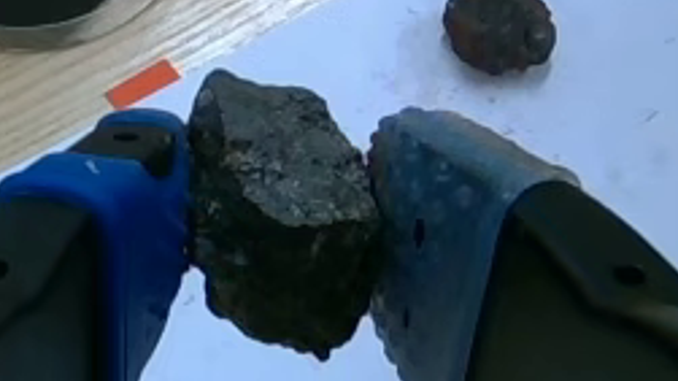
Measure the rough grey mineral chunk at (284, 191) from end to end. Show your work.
True span ≈ 3.6 cm
Edges: (282, 88), (288, 345)
Span in the image = √((288 − 282)² + (345 − 88)²) = 257 px
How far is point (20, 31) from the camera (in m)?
0.297
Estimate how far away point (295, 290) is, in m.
0.140
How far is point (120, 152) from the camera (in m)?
0.131
